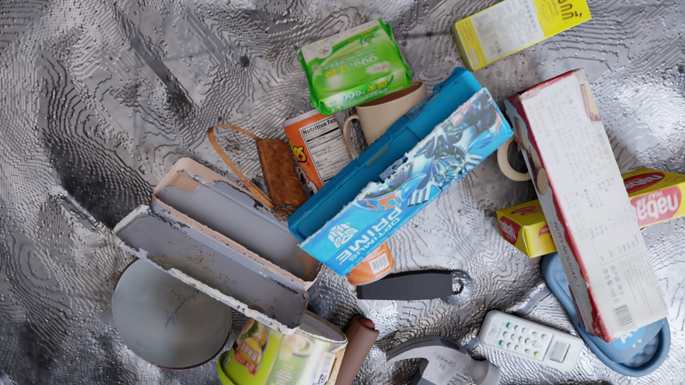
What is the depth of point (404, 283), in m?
0.630
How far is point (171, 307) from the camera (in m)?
0.582
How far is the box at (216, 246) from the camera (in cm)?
55.8
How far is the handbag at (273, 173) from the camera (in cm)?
51.4
